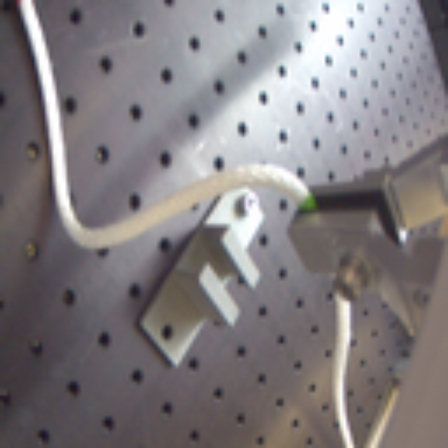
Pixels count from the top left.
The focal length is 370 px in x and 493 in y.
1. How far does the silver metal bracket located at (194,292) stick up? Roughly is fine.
Approximately 3 centimetres.
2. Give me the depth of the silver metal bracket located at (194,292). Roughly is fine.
Approximately 19 centimetres.
